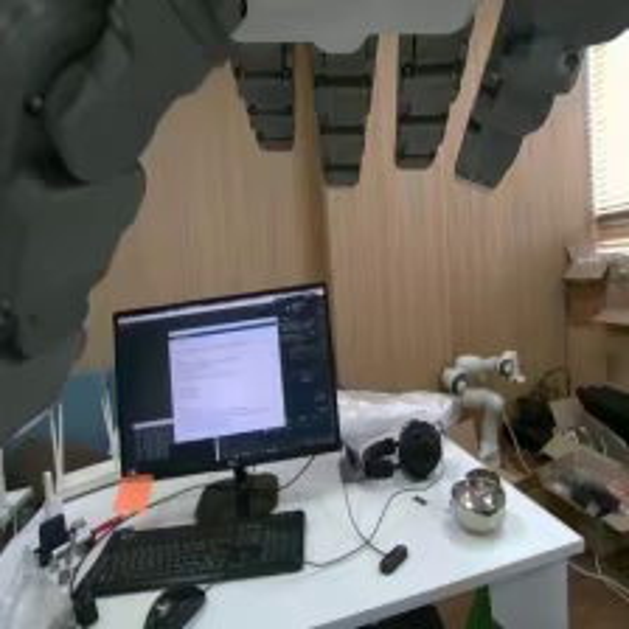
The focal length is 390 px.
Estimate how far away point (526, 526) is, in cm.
78.7
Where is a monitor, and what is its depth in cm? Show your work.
Pixel: (226, 383)
Edge pixels: (118, 396), (333, 369)
Size in pixels = sqrt((333 - 118)**2 + (396 - 369)**2) = 217 px
Real size ~ 53.8 cm
Depth = focal length * real size / size in pixels = 390 * 53.8 / 217 = 96.7 cm
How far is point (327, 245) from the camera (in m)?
2.600
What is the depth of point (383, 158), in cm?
263.5
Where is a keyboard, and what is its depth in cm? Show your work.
Pixel: (133, 560)
Edge pixels: (94, 566), (303, 540)
Size in pixels = sqrt((303 - 94)**2 + (566 - 540)**2) = 211 px
Real size ~ 43.5 cm
Depth = focal length * real size / size in pixels = 390 * 43.5 / 211 = 80.4 cm
